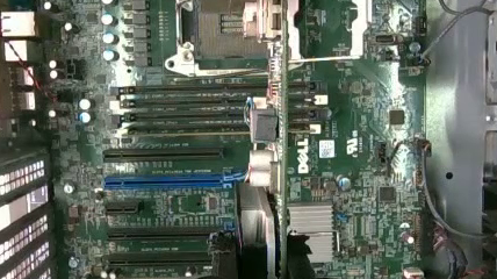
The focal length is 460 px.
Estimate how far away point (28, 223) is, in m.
0.310
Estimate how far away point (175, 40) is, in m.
0.340
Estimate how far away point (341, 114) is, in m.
0.343
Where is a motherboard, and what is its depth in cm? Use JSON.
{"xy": [159, 76], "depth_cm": 34.3}
